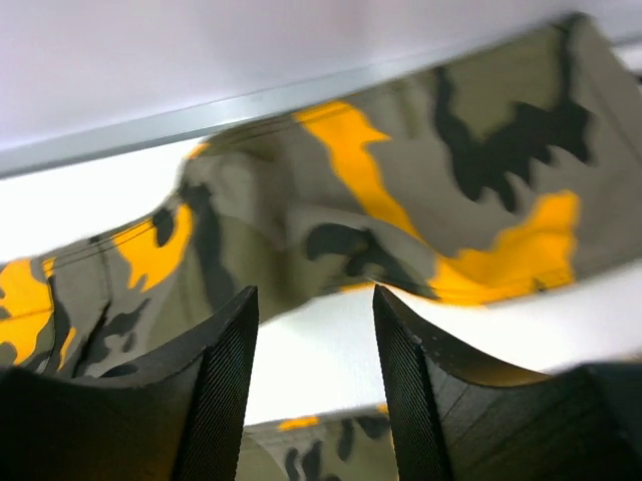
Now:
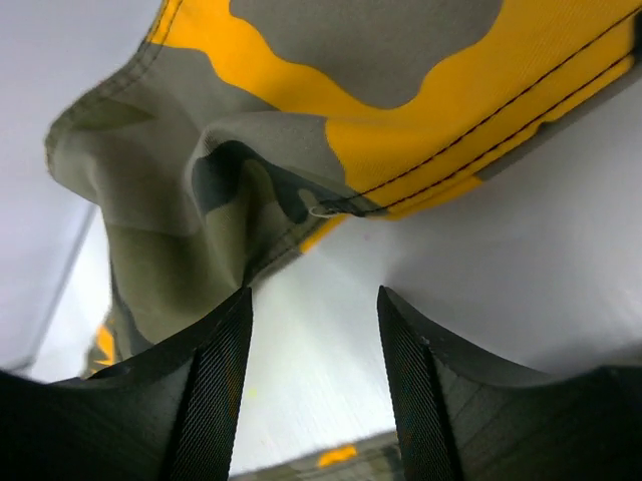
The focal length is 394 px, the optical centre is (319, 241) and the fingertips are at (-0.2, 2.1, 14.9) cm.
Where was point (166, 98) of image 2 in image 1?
[284, 155]
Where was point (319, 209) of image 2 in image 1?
[375, 277]
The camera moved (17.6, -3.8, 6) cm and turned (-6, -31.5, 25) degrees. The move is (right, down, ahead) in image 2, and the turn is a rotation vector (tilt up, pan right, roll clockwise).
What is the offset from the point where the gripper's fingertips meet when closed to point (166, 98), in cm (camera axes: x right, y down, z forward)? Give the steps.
Match in image 1: (284, 155)
Lens distortion: small
With the camera's turn undone = (284, 155) rotated by (6, 31.5, -25) degrees = (460, 77)
Parallax in x = 460 - 166 = 294 px
Pixels from centre = 460 - 319 = 141 px
Depth = (focal length * move right - pixels from centre * move ahead) / parallax = (394 * 17.6 - 141 * 6) / 294 = (6934.4 - 846) / 294 = 6088.4 / 294 = 20.7 cm
Right of the camera = (x - centre x) * depth / focal length = (166 - 319) * 20.7 / 394 = -8.0 cm
Down from the camera = (y - centre y) * depth / focal length = (98 - 241) * 20.7 / 394 = -7.5 cm
Offset = (right, down, depth) - fingertips = (-8.0, -7.5, 20.7) - (-0.2, 2.1, 14.9) = (-7.8, -9.6, 5.8) cm
Between the fingers? no
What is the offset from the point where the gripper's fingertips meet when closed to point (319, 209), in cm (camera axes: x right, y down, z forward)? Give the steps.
Match in image 1: (375, 277)
Lens distortion: small
With the camera's turn undone = (375, 277) rotated by (6, 31.5, -25) degrees = (640, 148)
Parallax in x = 640 - 319 = 321 px
Pixels from centre = 640 - 319 = 321 px
Depth = (focal length * move right - pixels from centre * move ahead) / parallax = (394 * 17.6 - 321 * 6) / 321 = (6934.4 - 1926) / 321 = 5008.4 / 321 = 15.6 cm
Right of the camera = (x - centre x) * depth / focal length = (319 - 319) * 15.6 / 394 = 0.0 cm
Down from the camera = (y - centre y) * depth / focal length = (209 - 241) * 15.6 / 394 = -1.3 cm
Offset = (right, down, depth) - fingertips = (0.0, -1.3, 15.6) - (-0.2, 2.1, 14.9) = (0.2, -3.4, 0.7) cm
Between the fingers? no
